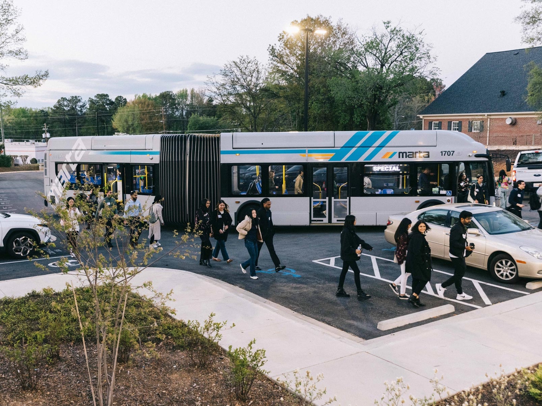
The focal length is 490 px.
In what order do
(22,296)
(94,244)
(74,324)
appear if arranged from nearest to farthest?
1. (94,244)
2. (74,324)
3. (22,296)

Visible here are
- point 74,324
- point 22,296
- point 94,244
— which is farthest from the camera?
point 22,296

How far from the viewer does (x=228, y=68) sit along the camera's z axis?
46.9 metres

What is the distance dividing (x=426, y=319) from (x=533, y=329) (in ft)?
5.46

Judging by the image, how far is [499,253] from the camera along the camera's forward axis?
10.6 m

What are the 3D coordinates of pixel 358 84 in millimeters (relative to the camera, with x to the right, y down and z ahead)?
(7255, -9847, 40406)

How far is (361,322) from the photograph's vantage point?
8375 millimetres

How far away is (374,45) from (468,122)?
1544 cm

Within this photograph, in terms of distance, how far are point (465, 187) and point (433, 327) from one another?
10.2 metres

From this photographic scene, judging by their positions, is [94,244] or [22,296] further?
[22,296]

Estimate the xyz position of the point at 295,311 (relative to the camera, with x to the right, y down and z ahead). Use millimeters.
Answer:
(461, 2011, 9000)

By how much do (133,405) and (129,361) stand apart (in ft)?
3.76

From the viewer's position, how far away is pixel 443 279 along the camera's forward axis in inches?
440

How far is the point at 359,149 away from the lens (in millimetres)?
17062

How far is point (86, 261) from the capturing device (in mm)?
5176

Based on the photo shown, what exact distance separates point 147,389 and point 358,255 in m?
5.24

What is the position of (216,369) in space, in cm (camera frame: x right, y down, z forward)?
(-70, 216, 630)

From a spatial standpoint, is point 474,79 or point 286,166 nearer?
point 286,166

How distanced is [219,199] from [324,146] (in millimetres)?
4187

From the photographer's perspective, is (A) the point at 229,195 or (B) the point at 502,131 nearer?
(A) the point at 229,195

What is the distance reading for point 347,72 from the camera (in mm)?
42688

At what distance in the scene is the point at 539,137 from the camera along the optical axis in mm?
44156

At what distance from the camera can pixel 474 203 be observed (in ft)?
42.0
